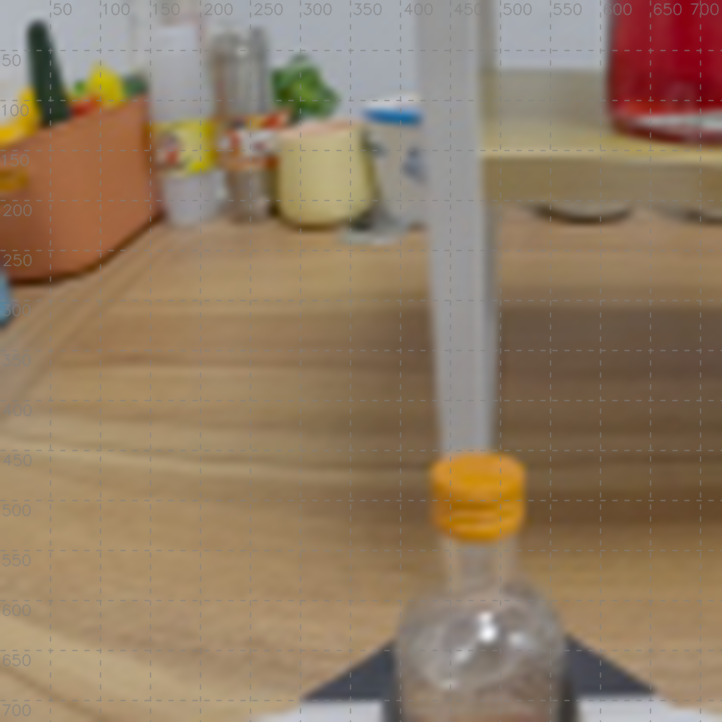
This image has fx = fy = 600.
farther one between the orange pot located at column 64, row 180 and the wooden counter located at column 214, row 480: The orange pot
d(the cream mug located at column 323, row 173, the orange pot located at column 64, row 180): 24.8 centimeters
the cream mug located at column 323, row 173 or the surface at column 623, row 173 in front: The surface at column 623, row 173
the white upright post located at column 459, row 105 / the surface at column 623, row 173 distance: 3.7 centimeters
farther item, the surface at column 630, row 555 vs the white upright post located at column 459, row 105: The surface at column 630, row 555
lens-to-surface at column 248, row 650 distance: 19.9 centimeters
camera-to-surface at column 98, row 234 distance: 54.5 centimeters
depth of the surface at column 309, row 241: 53.1 centimeters
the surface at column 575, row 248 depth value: 46.0 centimeters
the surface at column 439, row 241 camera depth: 12.6 centimeters
